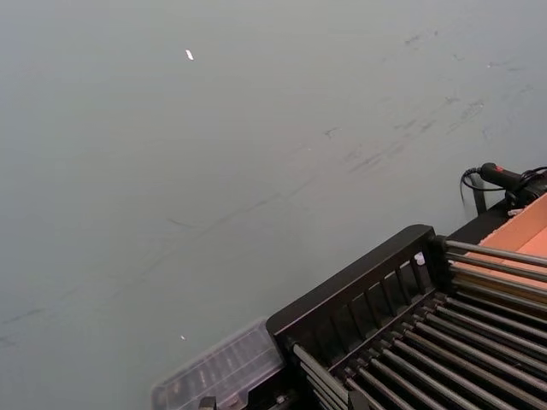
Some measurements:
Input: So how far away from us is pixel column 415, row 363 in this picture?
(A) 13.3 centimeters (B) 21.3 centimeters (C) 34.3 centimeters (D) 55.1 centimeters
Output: C
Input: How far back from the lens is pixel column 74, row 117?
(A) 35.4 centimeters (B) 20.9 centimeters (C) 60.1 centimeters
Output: A
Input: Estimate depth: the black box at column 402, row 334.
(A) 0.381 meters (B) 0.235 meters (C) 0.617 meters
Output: A
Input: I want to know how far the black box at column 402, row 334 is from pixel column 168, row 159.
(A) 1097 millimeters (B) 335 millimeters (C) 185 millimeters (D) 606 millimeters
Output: B
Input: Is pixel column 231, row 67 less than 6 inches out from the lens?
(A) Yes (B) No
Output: B
